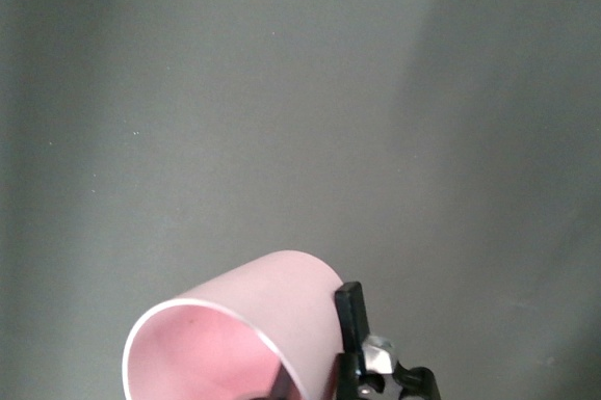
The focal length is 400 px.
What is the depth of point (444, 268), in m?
0.604
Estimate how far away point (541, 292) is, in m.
0.633
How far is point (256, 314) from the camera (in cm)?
13.7
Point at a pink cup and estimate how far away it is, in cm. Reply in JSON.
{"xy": [209, 349], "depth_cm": 19.1}
